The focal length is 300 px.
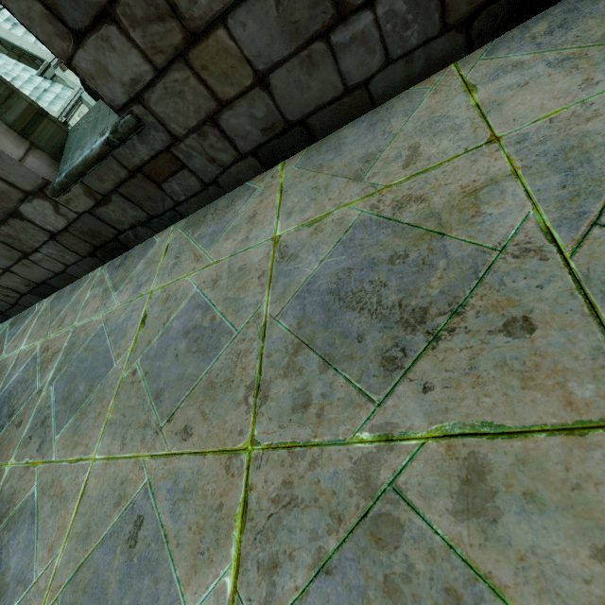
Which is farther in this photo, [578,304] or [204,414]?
[204,414]

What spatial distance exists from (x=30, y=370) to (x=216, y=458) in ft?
9.52

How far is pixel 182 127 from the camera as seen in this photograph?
2055 millimetres

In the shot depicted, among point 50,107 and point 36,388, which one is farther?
point 50,107

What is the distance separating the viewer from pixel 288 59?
1733mm

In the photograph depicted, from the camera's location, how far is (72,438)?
6.87 ft

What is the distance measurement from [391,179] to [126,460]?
2123 mm

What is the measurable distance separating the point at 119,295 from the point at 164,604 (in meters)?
2.29

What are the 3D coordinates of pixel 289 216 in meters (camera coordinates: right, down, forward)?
(-0.08, -0.54, 1.92)

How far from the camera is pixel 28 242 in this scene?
3.02 metres

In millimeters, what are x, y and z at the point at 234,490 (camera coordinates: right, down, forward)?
(-282, 783, 1262)

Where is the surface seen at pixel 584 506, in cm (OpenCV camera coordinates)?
(69, 50, 74)

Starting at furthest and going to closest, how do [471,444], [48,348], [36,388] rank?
[48,348], [36,388], [471,444]

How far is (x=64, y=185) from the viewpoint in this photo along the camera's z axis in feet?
7.91

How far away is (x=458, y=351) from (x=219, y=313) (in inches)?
52.2

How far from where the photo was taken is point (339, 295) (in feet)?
4.69

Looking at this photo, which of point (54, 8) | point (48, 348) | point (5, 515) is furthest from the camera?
point (48, 348)

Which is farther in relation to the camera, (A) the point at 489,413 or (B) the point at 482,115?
(B) the point at 482,115

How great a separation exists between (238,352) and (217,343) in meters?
0.19

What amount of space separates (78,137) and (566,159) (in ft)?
10.5

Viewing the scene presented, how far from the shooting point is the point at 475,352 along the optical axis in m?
1.02

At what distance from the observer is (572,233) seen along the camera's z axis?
1028 millimetres

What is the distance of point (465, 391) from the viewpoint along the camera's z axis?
984 millimetres
